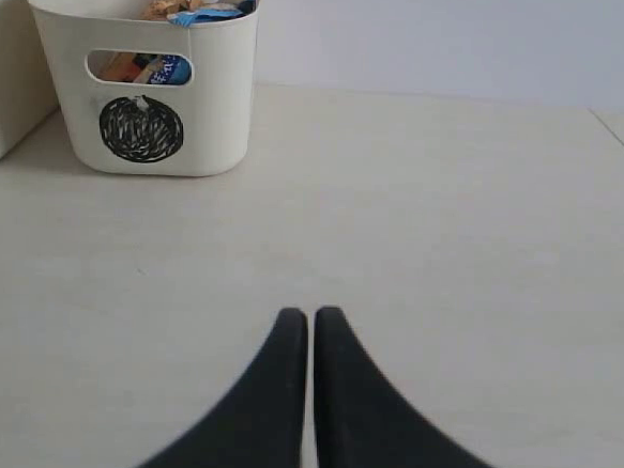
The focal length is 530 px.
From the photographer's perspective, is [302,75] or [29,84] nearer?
[29,84]

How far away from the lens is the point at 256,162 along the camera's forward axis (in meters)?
0.505

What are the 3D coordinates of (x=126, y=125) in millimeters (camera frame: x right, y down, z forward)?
(-152, -89, 433)

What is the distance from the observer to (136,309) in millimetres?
354

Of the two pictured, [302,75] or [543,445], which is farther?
[302,75]

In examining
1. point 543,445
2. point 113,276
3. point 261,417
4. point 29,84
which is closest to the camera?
point 261,417

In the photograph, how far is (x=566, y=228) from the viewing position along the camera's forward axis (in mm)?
456

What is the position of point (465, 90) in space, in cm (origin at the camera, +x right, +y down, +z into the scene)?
(19.0, -17.9, 64.6)

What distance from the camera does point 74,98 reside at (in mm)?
423

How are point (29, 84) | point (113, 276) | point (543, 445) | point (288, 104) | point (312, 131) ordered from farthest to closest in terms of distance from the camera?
1. point (288, 104)
2. point (312, 131)
3. point (29, 84)
4. point (113, 276)
5. point (543, 445)

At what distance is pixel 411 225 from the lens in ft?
1.458

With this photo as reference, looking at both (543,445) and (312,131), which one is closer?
(543,445)

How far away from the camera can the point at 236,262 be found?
1.297 ft

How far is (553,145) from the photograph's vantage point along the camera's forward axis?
57.4cm

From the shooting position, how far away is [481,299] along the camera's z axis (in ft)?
1.254

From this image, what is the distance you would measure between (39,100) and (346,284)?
35.2 centimetres

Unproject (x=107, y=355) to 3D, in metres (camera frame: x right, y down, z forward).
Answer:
(-0.123, 0.073, 0.326)

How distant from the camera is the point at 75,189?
1.484 ft

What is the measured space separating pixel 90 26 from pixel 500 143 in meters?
0.414

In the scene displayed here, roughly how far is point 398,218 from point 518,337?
0.139 metres

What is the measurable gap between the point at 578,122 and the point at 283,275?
0.445 meters

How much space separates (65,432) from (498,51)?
573mm

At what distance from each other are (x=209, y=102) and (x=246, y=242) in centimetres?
11.8
